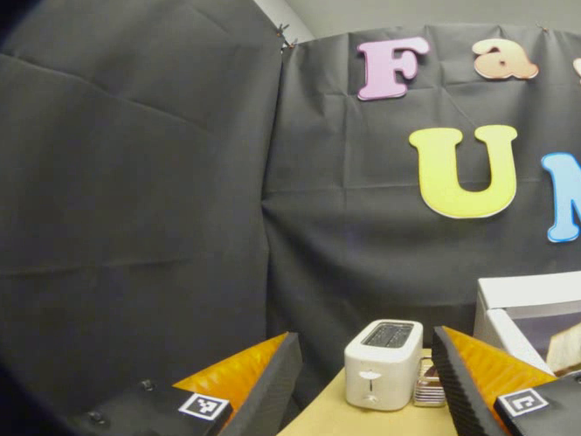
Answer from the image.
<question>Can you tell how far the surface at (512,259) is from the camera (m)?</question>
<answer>~0.605 m.</answer>
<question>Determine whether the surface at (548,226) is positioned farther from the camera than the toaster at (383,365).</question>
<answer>Yes.</answer>
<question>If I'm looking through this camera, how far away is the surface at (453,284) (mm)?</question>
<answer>~675 mm.</answer>
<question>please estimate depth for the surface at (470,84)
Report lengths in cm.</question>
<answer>~71.5 cm.</answer>
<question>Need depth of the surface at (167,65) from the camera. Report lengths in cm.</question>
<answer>~62.6 cm.</answer>
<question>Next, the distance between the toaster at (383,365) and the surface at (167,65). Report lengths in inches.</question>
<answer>~37.7 in.</answer>
